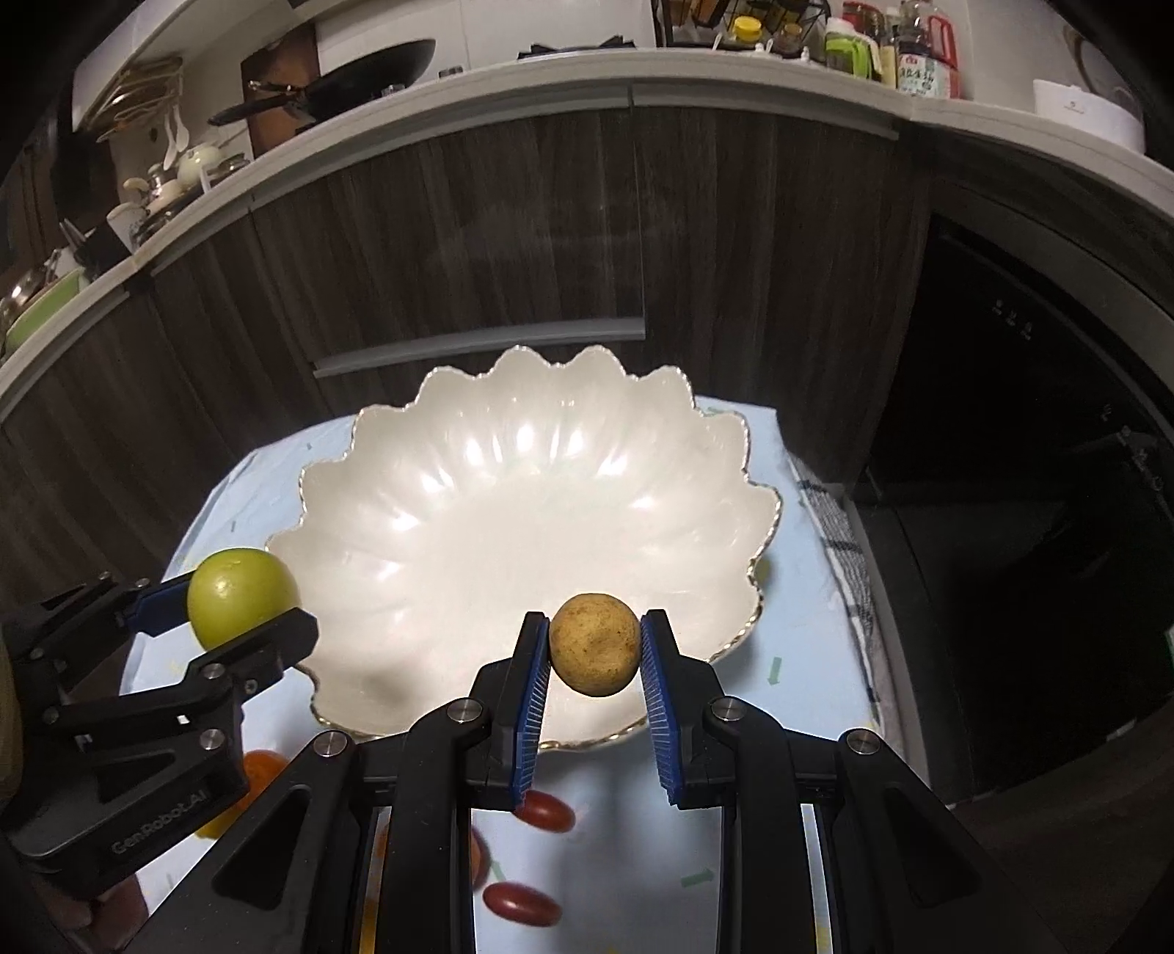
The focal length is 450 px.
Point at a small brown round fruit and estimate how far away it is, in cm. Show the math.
Pixel: (593, 627)
Opposite edges: (595, 594), (595, 696)
Apparent size = 696 − 594 = 102 px
Actual size ≈ 2.7 cm
Depth = focal length × actual size / apparent size = 450 × 2.7 / 102 = 11.9 cm
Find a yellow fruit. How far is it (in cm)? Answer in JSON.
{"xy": [238, 591], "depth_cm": 11.6}
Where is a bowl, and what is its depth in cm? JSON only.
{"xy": [523, 485], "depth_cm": 31.6}
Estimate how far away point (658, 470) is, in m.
0.286
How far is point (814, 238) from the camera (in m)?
0.477
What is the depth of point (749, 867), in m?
0.040
